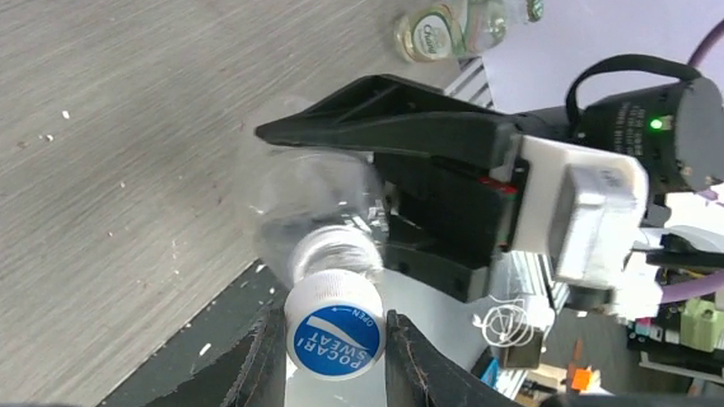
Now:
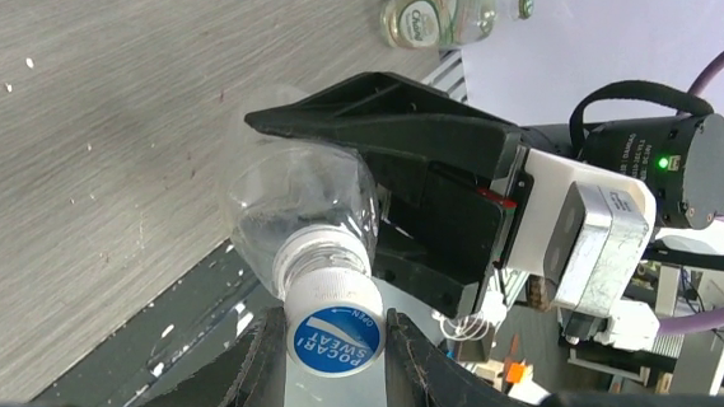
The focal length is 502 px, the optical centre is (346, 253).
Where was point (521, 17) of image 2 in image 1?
[530, 20]
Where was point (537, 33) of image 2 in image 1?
[551, 33]
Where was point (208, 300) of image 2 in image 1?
[242, 319]
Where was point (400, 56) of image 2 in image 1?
[417, 70]
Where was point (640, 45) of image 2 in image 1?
[665, 33]
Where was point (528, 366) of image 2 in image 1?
[595, 372]
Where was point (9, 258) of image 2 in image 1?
[57, 289]
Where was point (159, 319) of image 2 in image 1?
[196, 339]
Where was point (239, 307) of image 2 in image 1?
hidden
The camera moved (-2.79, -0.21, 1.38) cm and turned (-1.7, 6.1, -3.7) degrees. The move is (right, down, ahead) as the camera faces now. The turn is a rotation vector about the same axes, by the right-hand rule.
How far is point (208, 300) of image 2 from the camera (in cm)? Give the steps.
Same point in image 1: (242, 319)
Lens distortion: small
Corrected for the turn = (242, 319) rotated by (1.7, -6.1, 3.7) degrees = (182, 297)
Shift in x = 182 - 208 = -26 px
Pixels from centre = 182 - 346 = -164 px
Depth = (focal length * move right - pixels from centre * move ahead) / shift = (502 * (-2.79) - (-164) * 1.38) / (-26) = (-1400.58 - (-226.32)) / (-26) = -1174.26 / (-26) = 45.2 cm
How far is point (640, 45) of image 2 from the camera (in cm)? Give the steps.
Same point in image 1: (665, 33)
Lens distortion: small
Corrected for the turn = (665, 33) rotated by (1.7, -6.1, 3.7) degrees = (611, 47)
Shift in x = 611 - 640 = -29 px
Pixels from centre = 611 - 346 = 265 px
Depth = (focal length * move right - pixels from centre * move ahead) / shift = (502 * (-2.79) - 265 * 1.38) / (-29) = (-1400.58 - 365.7) / (-29) = -1766.28 / (-29) = 60.9 cm
